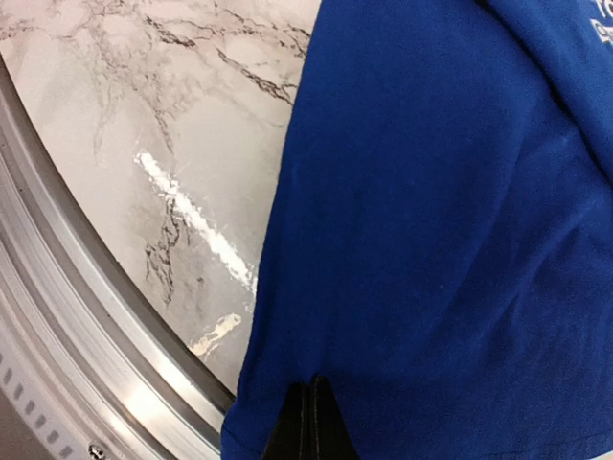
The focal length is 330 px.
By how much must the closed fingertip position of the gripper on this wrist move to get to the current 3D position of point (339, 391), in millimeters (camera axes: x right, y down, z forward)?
(13, 4, 9)

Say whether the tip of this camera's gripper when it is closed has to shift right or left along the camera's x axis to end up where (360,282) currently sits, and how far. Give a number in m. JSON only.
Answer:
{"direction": "right", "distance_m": 0.018}

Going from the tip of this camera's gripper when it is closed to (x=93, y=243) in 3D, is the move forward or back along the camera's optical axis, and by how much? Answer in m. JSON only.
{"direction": "forward", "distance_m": 0.018}

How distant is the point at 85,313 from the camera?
113 millimetres

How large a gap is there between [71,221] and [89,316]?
0.128 feet

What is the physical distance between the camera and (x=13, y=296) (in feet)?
0.385

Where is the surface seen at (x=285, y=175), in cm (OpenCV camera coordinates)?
(-0.4, -1.6, 10.2)

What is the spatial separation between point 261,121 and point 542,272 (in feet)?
0.368

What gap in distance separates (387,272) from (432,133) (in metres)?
0.047

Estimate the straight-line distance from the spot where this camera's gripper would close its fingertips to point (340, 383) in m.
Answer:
0.015

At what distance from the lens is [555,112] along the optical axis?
0.305 feet

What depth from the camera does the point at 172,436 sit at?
111mm

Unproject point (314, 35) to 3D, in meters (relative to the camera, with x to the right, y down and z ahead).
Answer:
(0.005, -0.065, 0.099)

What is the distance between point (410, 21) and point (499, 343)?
0.118 meters

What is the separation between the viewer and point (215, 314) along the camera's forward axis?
0.350 feet

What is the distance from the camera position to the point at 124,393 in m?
0.112

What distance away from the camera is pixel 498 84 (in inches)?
3.72

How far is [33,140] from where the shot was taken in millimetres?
114

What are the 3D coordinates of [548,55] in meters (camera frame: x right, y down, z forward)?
(0.093, -0.064, 0.087)

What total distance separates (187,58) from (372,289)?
103 millimetres

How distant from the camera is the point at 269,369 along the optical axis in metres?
0.104

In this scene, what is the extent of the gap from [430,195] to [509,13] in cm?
8.0
